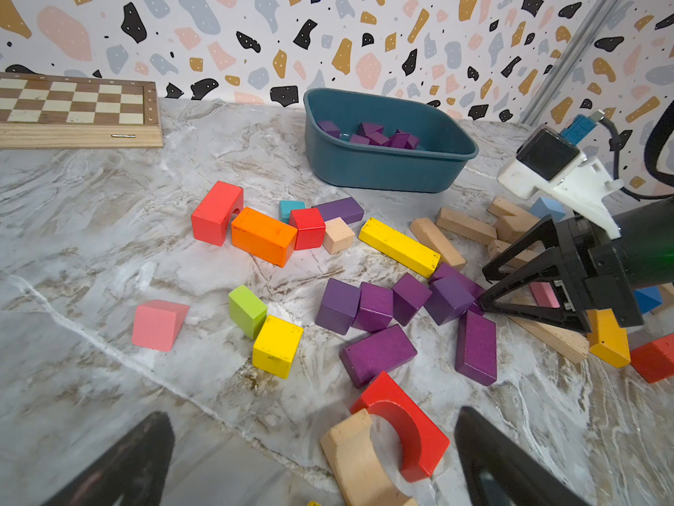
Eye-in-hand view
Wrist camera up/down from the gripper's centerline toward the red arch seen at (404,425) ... Down.
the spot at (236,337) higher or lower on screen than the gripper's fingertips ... Higher.
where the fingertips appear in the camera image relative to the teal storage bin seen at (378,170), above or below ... Below.
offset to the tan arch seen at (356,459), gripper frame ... 2.6 cm to the right; 9.4 cm down; 4.3 cm forward.
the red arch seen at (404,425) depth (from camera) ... 19.2 cm.
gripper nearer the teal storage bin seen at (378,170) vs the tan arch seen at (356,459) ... The tan arch.
